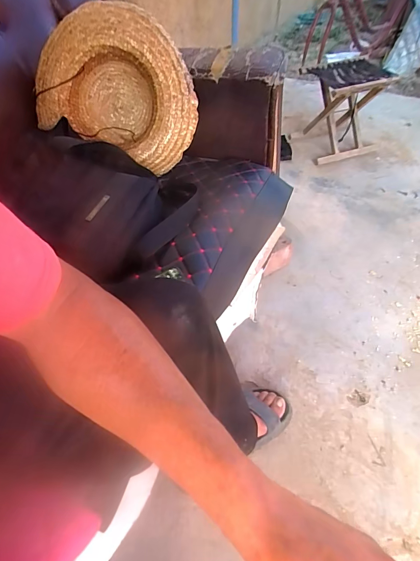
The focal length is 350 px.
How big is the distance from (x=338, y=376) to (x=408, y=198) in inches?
32.21

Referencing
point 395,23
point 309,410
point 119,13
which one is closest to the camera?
point 119,13

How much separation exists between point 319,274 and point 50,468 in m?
0.884

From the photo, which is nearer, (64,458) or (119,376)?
(119,376)

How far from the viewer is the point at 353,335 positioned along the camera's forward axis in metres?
0.925

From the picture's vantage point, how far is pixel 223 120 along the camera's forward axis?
2.773 ft

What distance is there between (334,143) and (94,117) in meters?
1.034

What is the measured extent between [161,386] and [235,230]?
0.497 m

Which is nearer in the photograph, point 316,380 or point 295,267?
point 316,380

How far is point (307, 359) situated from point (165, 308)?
0.625 m

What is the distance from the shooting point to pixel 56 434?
1.323 feet

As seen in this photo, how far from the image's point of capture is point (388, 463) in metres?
0.731

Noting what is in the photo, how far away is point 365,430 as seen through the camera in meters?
0.773

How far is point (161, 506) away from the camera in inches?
26.73

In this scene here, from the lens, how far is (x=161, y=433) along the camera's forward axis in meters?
0.249

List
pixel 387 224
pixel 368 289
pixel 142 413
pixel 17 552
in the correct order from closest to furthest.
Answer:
pixel 142 413, pixel 17 552, pixel 368 289, pixel 387 224

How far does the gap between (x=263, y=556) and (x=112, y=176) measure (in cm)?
66.4

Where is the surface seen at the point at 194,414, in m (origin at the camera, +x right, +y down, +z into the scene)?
(-0.011, 0.098, 0.254)

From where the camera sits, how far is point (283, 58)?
0.749 metres

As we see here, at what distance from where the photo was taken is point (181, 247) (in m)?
0.670

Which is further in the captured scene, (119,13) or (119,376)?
(119,13)

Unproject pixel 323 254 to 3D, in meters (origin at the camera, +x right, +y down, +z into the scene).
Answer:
(0.367, -0.085, 1.123)

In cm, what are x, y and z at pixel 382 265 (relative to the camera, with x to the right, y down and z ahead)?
(53.4, -4.6, 107.4)
